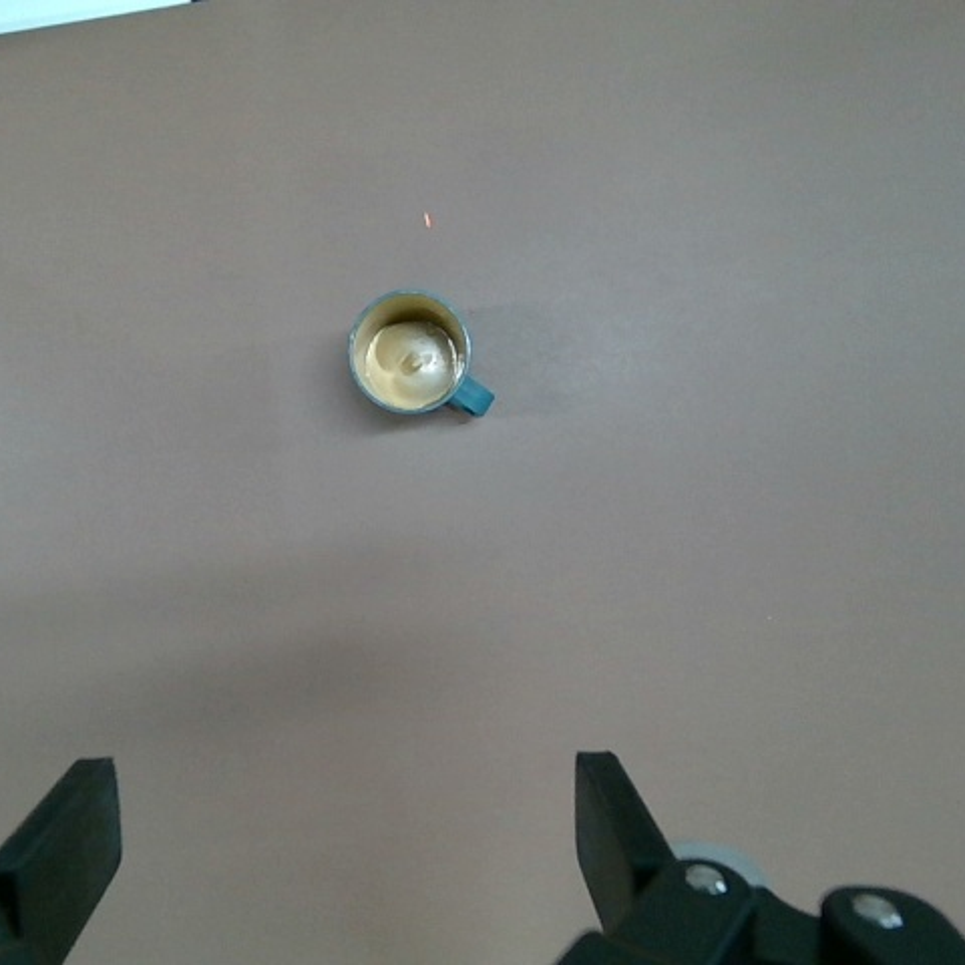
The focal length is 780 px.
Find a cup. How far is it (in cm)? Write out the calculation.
Location: (409, 342)
Edges: (420, 413), (424, 293)
Apparent span = √((424 - 420)² + (413 - 293)²) = 120 px
True span ≈ 9.4 cm
Distance = focal length · true span / apparent span = 780 · 9.4 / 120 = 61.1 cm
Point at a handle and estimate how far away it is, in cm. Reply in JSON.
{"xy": [471, 401], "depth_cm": 59.4}
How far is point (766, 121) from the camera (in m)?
0.59
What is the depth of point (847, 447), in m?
0.60
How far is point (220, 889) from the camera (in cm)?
65.0
